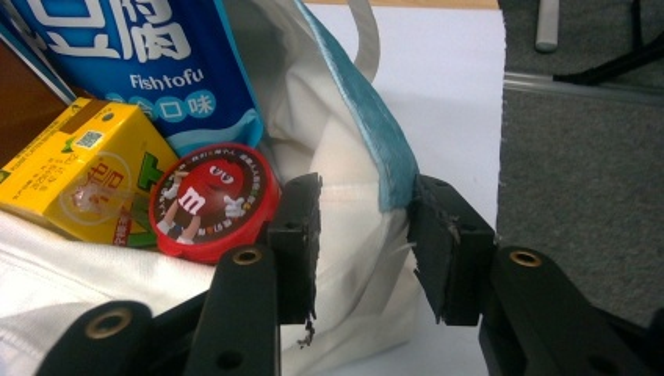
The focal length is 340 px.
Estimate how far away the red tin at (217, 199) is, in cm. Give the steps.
Physical size: about 6.2 cm
Edge pixels: (156, 234), (269, 170)
Apparent size = sqrt((269 - 156)^2 + (234 - 170)^2) = 130 px
Depth = focal length * physical size / apparent size = 340 * 6.2 / 130 = 16.2 cm
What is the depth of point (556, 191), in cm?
94.7
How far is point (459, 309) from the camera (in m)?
0.079
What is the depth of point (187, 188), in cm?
17.3
